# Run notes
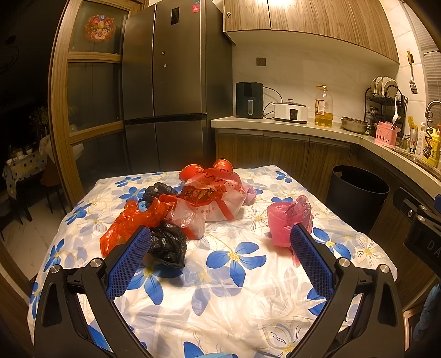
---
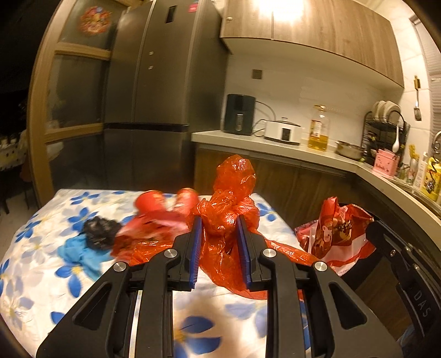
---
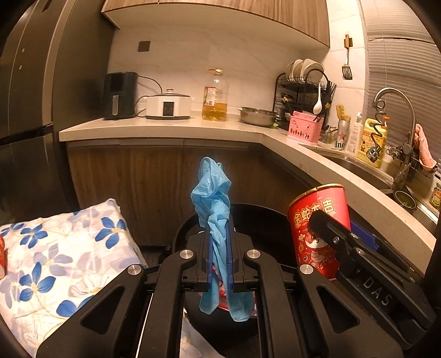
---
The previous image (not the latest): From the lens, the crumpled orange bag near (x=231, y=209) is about 4.9 inches away.
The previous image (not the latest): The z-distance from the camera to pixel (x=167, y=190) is 38.8 inches.
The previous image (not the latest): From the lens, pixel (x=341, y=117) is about 44.3 inches away.
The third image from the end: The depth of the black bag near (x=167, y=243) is 8.9 inches.
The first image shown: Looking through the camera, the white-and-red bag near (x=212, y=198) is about 13.7 inches away.
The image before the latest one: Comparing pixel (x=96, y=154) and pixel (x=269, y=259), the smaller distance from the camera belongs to pixel (x=269, y=259).
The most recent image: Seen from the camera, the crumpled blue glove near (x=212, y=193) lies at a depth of 5.0 inches.
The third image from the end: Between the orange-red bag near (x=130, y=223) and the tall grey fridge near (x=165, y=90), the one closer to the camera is the orange-red bag.
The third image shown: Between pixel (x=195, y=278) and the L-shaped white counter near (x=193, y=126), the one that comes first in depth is pixel (x=195, y=278).
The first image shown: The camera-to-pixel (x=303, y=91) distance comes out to 48.7 inches.
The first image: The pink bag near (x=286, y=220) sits 10.6 inches from the camera.
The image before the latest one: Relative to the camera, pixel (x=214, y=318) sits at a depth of 7.1 inches.
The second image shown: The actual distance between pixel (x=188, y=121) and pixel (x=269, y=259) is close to 35.7 inches.
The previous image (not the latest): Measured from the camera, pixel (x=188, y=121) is 34.7 inches away.
